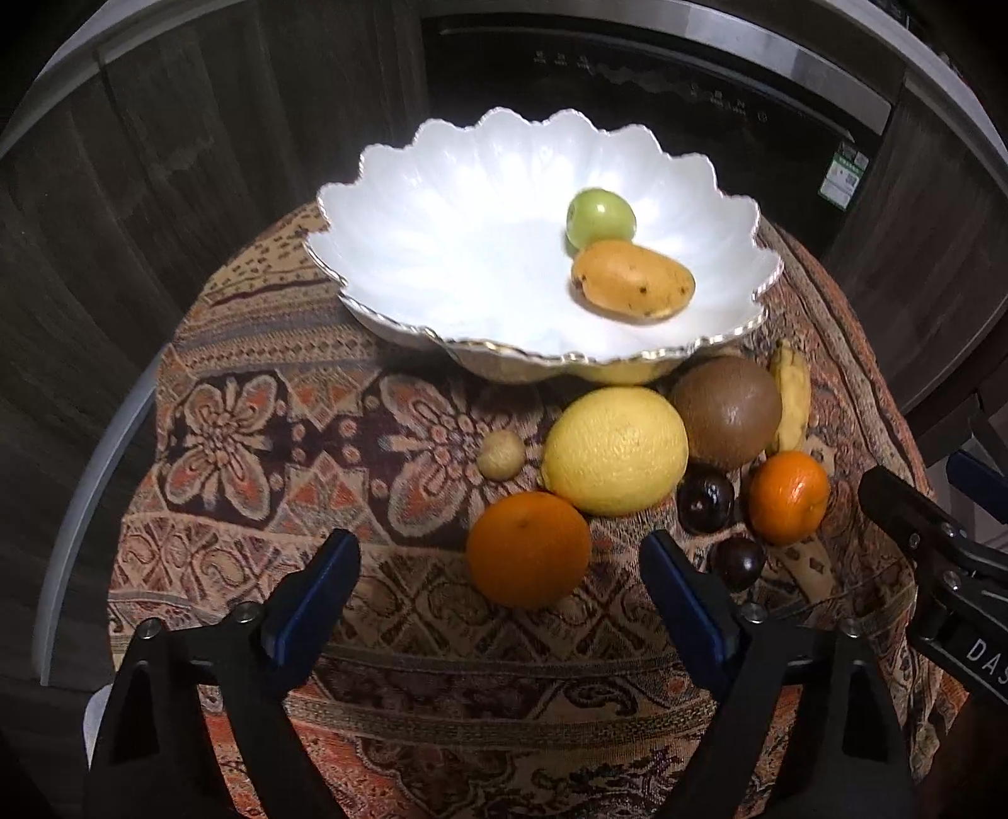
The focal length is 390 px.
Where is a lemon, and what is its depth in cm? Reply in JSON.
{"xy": [614, 453], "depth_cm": 13.7}
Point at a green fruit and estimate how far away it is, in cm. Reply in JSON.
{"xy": [596, 214], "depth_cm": 21.2}
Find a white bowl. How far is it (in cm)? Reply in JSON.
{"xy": [442, 248], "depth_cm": 24.7}
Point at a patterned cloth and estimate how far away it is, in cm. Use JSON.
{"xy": [439, 700], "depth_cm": 13.0}
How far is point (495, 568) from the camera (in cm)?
13.1
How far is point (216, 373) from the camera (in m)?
0.211
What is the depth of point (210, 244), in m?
0.298
